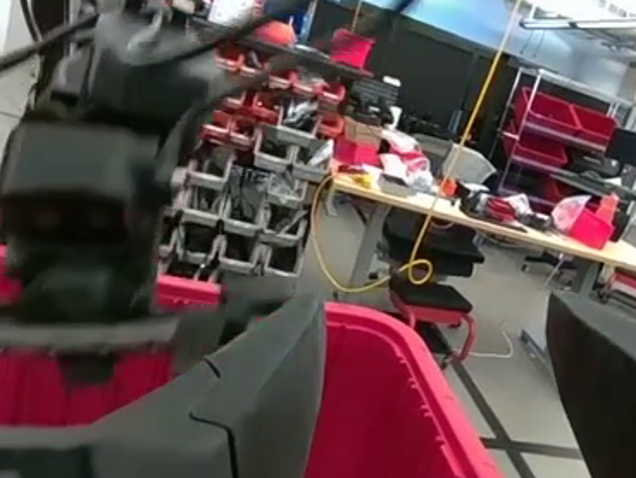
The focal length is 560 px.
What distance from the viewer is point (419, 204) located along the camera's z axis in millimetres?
2395

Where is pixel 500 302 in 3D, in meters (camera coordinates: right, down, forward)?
(1.305, 0.454, 3.851)

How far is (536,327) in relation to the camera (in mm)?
3558

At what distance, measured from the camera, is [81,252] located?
24.6 centimetres

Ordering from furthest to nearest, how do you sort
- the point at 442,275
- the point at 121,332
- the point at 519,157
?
the point at 519,157 > the point at 442,275 > the point at 121,332

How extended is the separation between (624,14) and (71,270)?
6256 mm

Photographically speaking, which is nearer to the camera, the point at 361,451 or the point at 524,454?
the point at 361,451

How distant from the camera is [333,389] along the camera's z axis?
49.7cm

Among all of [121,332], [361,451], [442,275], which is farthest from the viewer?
[442,275]

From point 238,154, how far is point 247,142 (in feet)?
0.265

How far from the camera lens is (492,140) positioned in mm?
5070

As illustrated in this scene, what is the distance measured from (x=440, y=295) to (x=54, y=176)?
2.584m

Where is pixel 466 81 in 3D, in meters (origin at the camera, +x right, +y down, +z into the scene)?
(1.394, -1.468, 5.025)

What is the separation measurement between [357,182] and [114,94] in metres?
2.248

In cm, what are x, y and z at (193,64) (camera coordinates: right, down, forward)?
(-5.8, -8.3, 26.9)

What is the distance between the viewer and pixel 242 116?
7.627 feet

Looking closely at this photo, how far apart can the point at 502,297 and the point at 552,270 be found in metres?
1.120

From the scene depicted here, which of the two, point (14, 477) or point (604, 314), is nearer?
point (14, 477)

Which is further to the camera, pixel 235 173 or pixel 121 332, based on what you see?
pixel 235 173

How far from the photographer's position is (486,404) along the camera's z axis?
259.8 centimetres

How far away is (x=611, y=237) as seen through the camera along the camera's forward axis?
2.643 metres

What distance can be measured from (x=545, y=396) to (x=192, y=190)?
2.013 meters

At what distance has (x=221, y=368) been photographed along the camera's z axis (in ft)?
0.243
